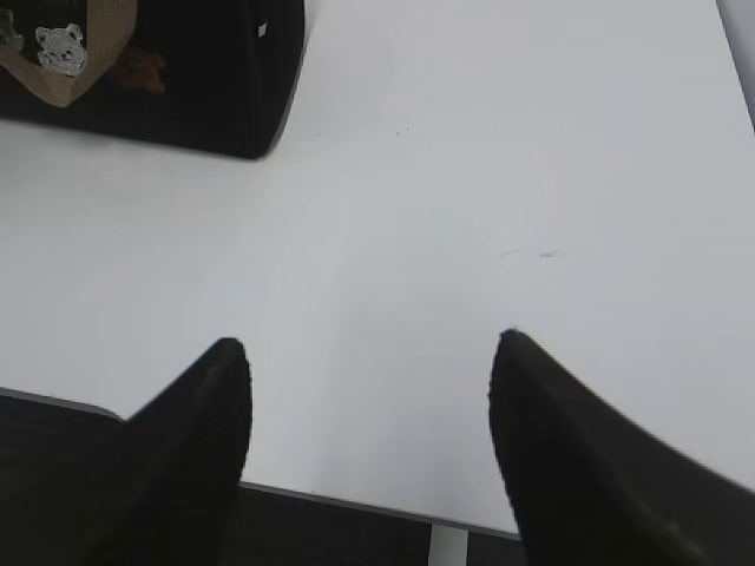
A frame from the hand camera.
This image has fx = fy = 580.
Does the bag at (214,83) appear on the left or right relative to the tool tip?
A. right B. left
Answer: B.
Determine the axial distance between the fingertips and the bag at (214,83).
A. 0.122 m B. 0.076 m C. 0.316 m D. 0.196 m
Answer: C.
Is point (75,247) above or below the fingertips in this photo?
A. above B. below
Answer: A.
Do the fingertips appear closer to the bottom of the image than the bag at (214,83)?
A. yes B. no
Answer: A.
